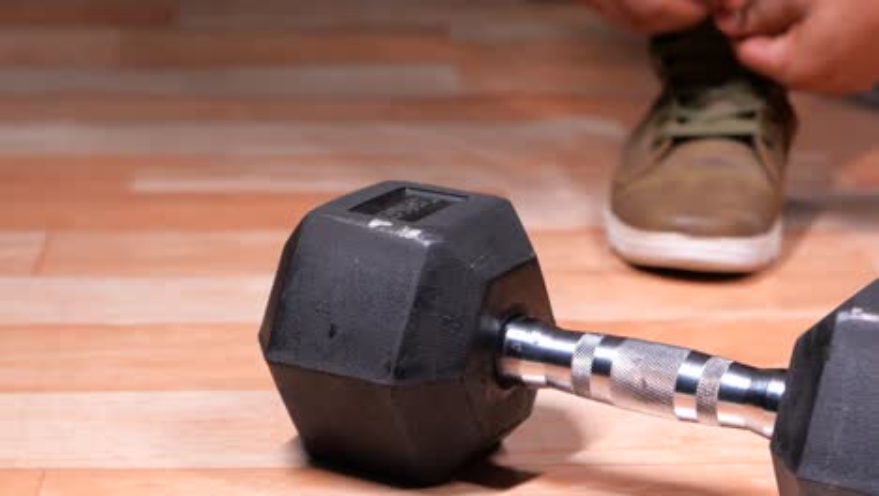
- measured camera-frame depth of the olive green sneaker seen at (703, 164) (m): 1.476
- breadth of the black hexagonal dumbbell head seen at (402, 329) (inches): 5.2
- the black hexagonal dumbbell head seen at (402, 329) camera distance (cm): 111.4
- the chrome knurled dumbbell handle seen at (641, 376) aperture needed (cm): 3.1
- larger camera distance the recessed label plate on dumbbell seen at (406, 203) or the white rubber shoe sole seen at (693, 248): white rubber shoe sole
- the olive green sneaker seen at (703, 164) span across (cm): 9.6
